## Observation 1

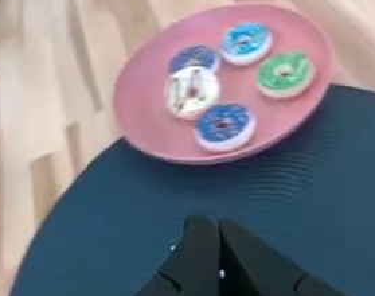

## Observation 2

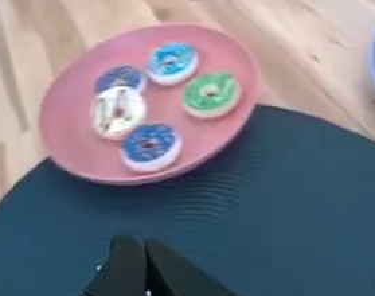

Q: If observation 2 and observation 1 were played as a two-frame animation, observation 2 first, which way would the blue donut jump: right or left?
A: Right.
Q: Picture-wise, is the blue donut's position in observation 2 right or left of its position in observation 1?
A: Left.
